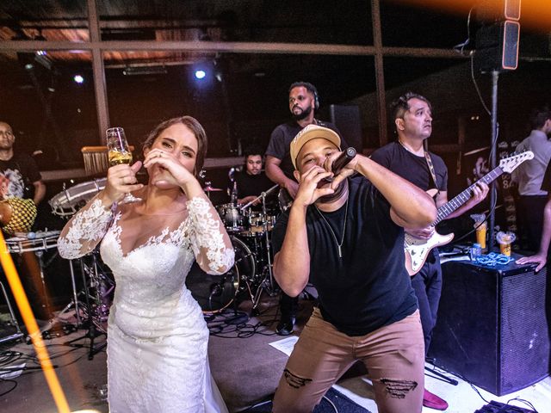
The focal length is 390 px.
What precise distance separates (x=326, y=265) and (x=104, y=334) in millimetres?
3621

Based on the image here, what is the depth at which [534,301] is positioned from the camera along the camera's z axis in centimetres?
319

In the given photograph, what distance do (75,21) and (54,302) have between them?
6.16m

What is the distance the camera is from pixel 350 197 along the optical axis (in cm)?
220

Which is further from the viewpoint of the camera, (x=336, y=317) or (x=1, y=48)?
(x=1, y=48)

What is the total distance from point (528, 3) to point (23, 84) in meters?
12.9

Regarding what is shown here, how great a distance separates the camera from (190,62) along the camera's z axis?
12.7 m

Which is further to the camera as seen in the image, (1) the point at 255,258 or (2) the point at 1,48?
(1) the point at 255,258

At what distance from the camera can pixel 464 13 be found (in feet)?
27.2

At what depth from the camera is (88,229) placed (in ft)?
6.37

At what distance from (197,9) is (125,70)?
480 centimetres

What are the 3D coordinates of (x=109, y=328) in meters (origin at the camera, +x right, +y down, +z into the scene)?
(-0.87, 0.64, 2.03)

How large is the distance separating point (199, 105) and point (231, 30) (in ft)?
17.6

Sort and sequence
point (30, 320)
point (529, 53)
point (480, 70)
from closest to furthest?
point (480, 70), point (30, 320), point (529, 53)

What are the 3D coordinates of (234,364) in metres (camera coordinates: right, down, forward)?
(-0.39, 1.49, 3.64)

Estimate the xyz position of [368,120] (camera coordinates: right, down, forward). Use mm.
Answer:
(3071, -2843, 12820)

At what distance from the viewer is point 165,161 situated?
5.54ft

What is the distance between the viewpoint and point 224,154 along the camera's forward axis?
13.4 m

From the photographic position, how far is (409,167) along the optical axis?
3373 millimetres

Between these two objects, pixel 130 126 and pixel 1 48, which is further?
pixel 130 126

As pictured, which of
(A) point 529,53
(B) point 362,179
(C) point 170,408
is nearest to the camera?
(C) point 170,408

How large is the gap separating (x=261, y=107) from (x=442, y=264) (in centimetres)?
1311

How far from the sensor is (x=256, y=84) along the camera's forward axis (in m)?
15.4
